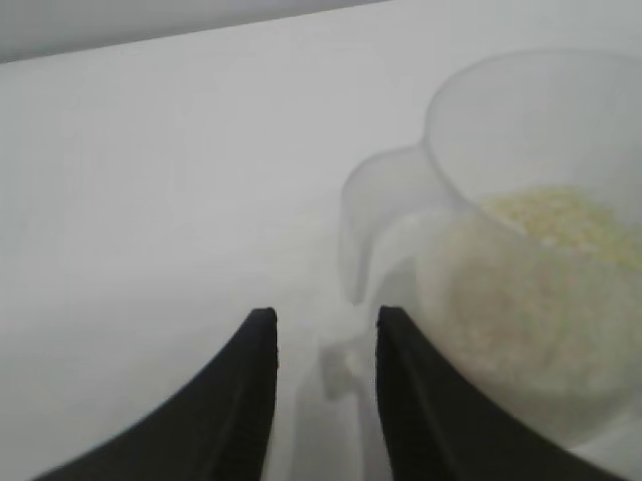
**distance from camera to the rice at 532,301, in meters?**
Close to 0.170 meters.

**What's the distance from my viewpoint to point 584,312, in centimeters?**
It's about 16.7 centimeters away.

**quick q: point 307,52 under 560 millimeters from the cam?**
yes

